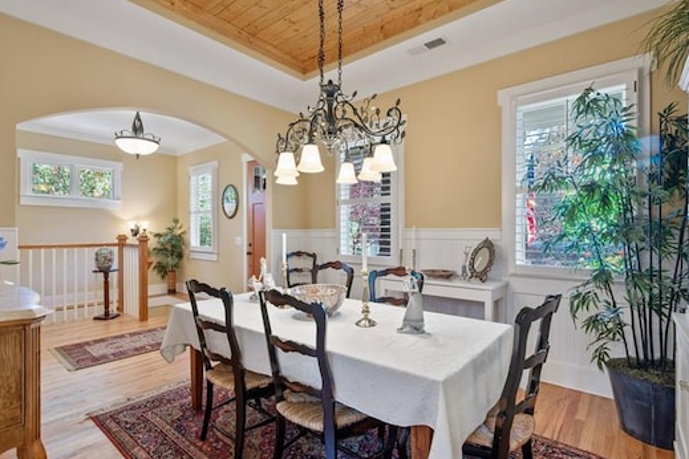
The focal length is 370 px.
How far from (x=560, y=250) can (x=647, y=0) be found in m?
1.85

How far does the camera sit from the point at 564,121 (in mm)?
3100

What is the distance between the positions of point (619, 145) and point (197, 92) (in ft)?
11.8

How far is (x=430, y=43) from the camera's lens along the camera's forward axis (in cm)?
333

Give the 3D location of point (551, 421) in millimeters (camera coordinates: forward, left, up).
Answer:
(2574, -1402, -1312)

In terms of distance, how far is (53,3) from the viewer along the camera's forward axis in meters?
2.59

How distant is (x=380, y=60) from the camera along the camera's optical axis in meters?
3.64

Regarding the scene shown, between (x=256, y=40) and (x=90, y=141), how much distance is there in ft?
14.1

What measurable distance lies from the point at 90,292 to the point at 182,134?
3.08m

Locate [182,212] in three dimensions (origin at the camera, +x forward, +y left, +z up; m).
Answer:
(7.12, 3.25, 0.33)

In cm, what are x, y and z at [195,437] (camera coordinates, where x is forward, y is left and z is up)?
(225, 95, -132)

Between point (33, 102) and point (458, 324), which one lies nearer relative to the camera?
point (458, 324)

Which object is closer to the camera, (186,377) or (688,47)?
(688,47)

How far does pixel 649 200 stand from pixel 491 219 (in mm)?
1160

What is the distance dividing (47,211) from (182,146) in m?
2.48

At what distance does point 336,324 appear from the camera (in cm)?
207

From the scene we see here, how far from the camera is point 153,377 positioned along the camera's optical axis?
3.14 m

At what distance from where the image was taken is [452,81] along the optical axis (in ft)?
12.1

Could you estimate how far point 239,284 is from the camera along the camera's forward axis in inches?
231

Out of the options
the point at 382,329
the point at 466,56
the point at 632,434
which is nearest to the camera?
the point at 382,329

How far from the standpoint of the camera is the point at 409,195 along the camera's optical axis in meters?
4.00

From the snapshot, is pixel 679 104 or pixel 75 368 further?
pixel 75 368

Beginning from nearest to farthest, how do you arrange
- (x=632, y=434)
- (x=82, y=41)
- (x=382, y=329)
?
(x=382, y=329), (x=632, y=434), (x=82, y=41)
